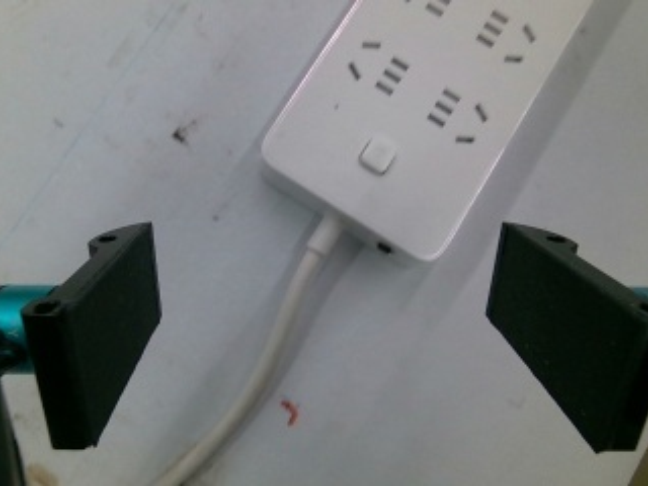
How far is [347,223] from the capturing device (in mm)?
189

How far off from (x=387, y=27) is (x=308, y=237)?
0.317 feet

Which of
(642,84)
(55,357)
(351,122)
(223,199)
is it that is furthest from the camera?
(642,84)

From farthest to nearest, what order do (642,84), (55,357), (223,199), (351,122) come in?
(642,84)
(223,199)
(351,122)
(55,357)

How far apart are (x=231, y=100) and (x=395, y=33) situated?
0.080 m

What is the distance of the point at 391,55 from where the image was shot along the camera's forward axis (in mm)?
187

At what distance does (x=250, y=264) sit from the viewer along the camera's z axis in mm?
201

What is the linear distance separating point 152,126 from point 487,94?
0.492ft

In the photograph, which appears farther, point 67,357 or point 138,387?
point 138,387

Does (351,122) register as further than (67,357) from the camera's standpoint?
Yes

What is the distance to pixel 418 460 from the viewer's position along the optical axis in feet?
0.656

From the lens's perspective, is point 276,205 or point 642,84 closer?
point 276,205

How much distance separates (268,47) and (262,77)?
1.6cm

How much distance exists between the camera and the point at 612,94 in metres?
0.228

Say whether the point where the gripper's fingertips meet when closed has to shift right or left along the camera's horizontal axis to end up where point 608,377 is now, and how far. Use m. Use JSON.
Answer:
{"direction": "right", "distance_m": 0.047}

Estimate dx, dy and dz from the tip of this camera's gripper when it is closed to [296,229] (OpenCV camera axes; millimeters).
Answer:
(-13, -14, 91)

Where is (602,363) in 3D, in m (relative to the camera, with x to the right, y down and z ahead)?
(0.046, 0.020, 0.077)

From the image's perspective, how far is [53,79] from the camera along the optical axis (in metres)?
0.200

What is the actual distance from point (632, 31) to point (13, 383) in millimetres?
341

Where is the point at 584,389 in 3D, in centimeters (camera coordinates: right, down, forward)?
(4.6, 2.6, 8.1)

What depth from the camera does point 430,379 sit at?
20.4cm

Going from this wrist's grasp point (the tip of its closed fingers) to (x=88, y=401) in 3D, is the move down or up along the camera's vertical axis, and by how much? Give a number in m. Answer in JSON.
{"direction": "down", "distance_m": 0.019}

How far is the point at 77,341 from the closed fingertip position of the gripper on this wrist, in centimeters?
6.1

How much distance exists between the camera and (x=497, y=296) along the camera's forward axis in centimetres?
11.4

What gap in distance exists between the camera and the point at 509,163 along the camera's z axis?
0.717 ft

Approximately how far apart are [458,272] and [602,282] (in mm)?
132

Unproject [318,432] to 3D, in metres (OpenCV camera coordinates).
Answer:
(-0.003, 0.085, 0.196)
